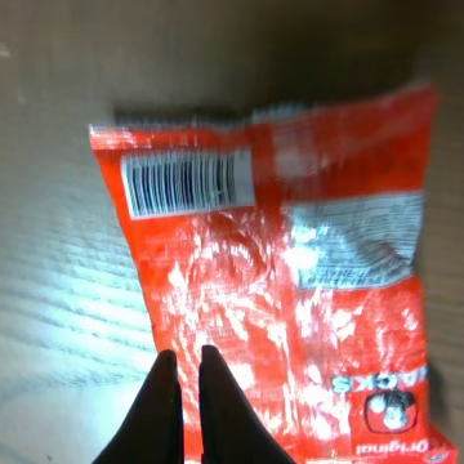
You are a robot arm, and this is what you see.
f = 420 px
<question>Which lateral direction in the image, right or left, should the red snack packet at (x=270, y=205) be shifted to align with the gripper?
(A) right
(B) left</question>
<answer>(B)</answer>
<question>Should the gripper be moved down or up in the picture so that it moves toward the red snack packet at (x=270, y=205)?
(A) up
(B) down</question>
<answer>(A)</answer>
